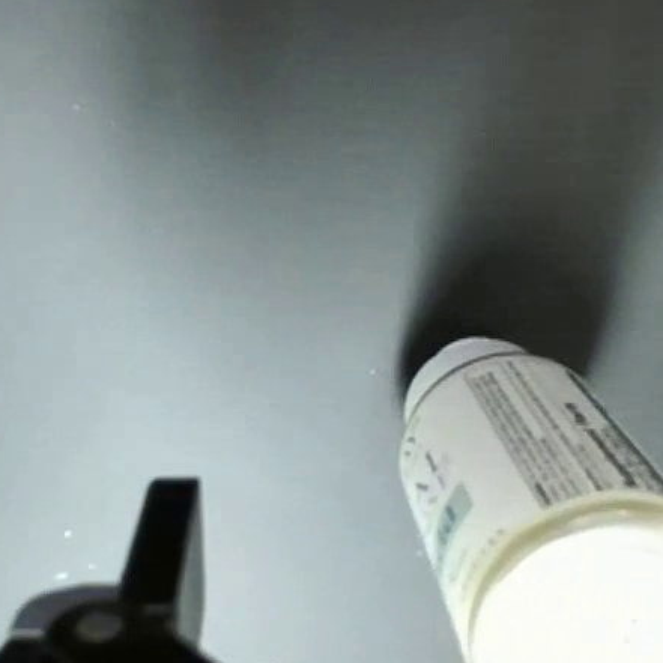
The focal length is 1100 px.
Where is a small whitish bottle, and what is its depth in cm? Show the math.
Location: (534, 450)
Endpoints: (455, 633), (650, 460)
Apparent size = √((650 - 455)² + (633 - 460)²) = 261 px
True size ≈ 5.0 cm
Depth = focal length · true size / apparent size = 1100 · 5.0 / 261 = 21.1 cm
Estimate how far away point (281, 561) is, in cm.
31.0
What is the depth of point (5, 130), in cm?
26.2
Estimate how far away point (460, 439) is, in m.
0.233
